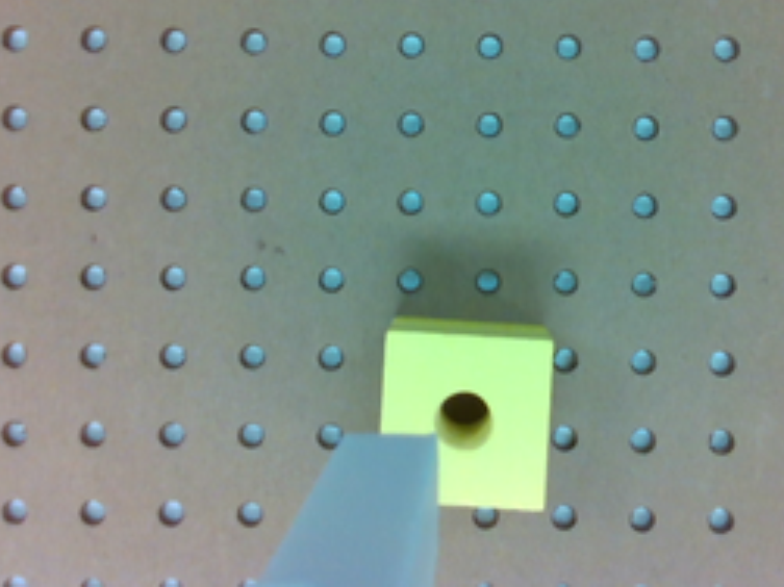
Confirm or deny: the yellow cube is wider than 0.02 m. yes
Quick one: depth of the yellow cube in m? 0.279 m
